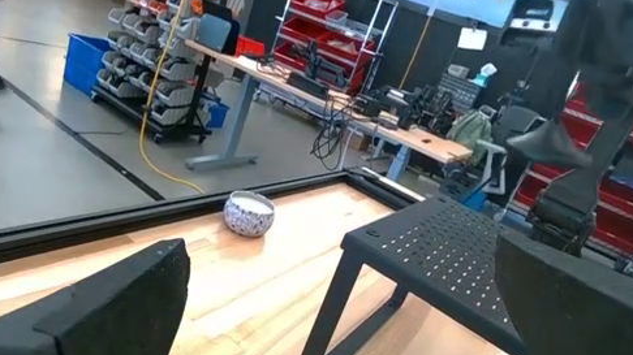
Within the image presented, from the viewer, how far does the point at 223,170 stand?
2983mm

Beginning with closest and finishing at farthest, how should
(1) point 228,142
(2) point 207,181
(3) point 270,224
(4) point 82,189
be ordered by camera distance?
(3) point 270,224 < (4) point 82,189 < (2) point 207,181 < (1) point 228,142

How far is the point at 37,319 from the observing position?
6.1 centimetres

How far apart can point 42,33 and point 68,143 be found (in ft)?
8.05

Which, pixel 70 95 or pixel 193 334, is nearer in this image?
pixel 193 334

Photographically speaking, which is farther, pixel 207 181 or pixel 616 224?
pixel 616 224

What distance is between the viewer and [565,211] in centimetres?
65.3

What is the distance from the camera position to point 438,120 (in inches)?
92.06

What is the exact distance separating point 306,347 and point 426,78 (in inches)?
194.81

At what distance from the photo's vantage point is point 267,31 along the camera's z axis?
5.26m

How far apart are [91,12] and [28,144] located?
3.68 m

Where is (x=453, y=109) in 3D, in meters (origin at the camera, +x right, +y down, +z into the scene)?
(0.819, -0.404, 2.534)

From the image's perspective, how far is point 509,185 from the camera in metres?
3.49

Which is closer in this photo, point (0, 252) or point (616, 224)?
point (0, 252)

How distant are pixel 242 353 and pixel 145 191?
7.131ft

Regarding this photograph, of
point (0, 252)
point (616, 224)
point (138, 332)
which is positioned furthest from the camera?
point (616, 224)

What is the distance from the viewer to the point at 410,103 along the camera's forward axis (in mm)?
2299

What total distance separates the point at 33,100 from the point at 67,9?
2941 mm

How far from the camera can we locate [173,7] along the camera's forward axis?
2819 mm

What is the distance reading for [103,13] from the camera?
17.524 feet

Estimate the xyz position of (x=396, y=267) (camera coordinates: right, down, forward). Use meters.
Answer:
(0.048, 0.055, 0.257)

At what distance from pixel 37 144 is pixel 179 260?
9.021ft

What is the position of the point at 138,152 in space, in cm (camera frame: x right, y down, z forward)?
(-117.1, -16.2, 274.8)
